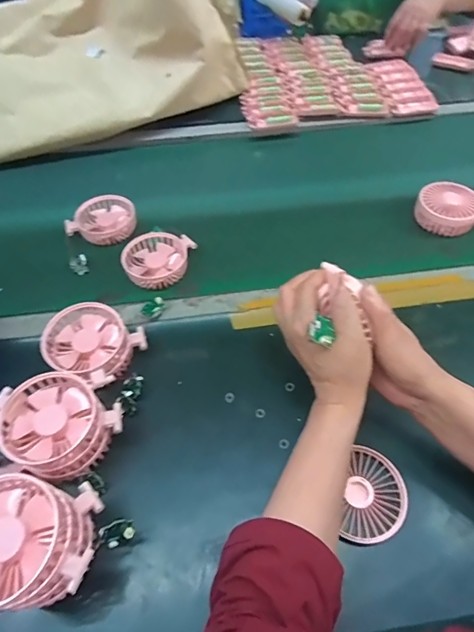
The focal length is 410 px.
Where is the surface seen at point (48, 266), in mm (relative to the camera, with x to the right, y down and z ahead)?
(-285, -75, 625)

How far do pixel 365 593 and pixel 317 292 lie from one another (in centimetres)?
27.1

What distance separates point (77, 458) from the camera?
0.393 m

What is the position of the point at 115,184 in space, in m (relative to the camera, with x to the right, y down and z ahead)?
(-0.215, -0.234, 0.730)

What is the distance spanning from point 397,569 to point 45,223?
0.678 metres

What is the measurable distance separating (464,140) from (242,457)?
0.753 meters

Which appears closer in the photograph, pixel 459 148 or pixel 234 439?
pixel 234 439

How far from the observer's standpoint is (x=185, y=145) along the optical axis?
0.807 metres

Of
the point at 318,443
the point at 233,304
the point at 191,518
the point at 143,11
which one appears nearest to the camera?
the point at 318,443

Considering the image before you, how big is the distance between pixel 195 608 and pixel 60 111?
84.4 centimetres

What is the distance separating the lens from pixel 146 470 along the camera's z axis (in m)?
0.435

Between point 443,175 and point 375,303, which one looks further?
point 443,175

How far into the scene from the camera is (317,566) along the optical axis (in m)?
0.314

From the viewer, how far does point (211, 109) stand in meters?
0.843

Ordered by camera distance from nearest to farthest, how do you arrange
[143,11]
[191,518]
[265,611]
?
[265,611]
[191,518]
[143,11]

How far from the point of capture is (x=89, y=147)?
2.636 feet

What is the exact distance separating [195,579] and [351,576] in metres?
0.141

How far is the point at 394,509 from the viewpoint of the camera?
1.316 feet

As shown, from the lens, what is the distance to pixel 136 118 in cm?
80.3

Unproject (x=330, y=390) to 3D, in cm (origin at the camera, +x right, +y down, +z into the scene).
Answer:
(8.4, 6.7, 37.0)

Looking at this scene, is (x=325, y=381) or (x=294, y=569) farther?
(x=325, y=381)

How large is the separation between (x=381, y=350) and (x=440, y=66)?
0.888 metres

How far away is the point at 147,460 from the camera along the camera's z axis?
44.1 centimetres
